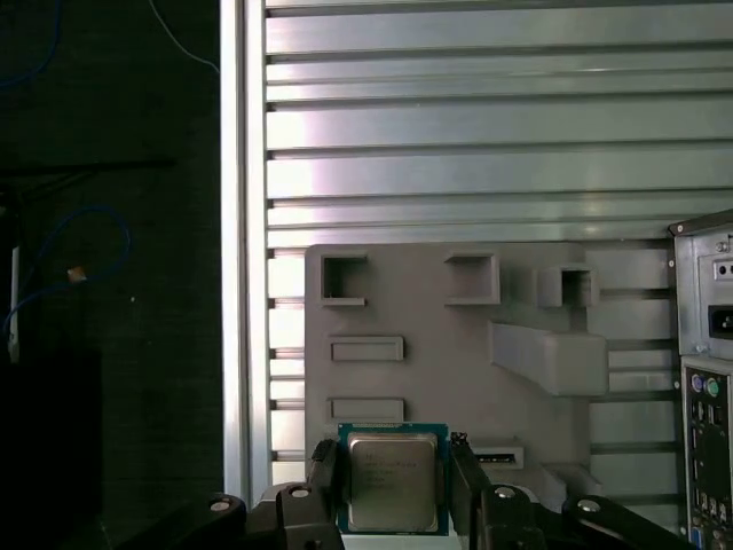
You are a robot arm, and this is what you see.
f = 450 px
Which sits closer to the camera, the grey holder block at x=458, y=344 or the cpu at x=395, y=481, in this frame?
cpu
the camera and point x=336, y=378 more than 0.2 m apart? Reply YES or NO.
YES
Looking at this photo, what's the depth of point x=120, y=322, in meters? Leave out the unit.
1.217
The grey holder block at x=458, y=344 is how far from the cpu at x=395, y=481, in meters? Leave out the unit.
0.213
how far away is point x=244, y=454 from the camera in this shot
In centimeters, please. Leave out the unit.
35.8
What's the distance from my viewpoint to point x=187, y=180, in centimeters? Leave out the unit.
122.9
